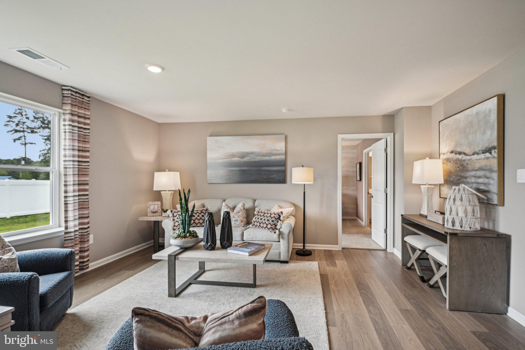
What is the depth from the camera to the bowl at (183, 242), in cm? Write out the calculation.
Opposite edges: (170, 240), (201, 239)
True size parallel to the image plane ≈ 39.8 cm
Apparent size = √((201 - 170)² + (240 - 239)²) = 31 px
Focal length ≈ 230 px
Depth = focal length × true size / apparent size = 230 × 39.8 / 31 = 295.3 cm
